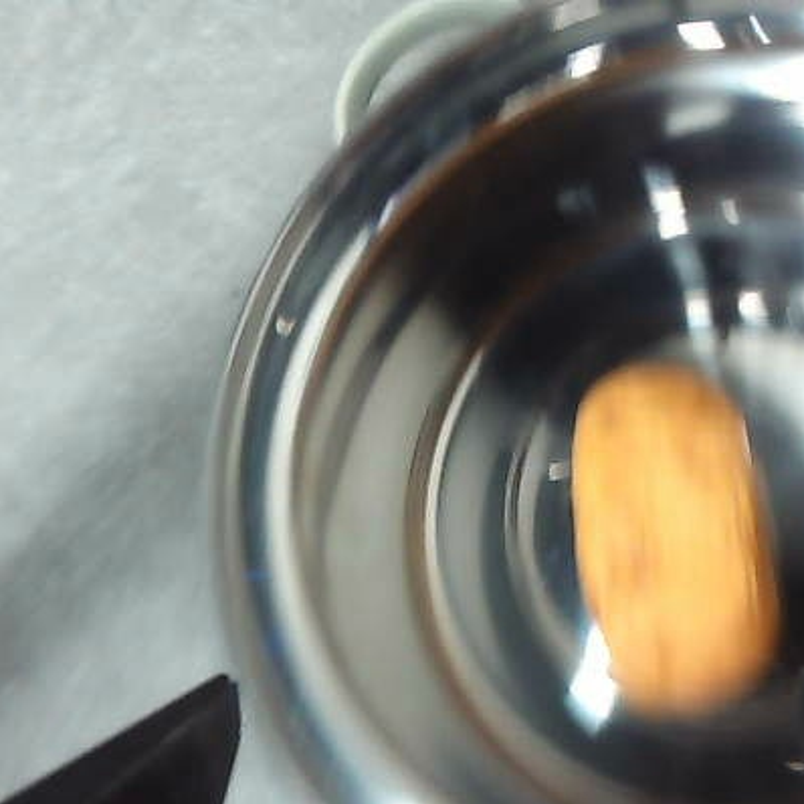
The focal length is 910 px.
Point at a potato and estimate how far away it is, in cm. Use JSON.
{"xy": [671, 530], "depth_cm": 23.3}
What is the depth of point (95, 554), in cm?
41.9
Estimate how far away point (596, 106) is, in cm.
24.2
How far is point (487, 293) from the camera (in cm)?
27.4
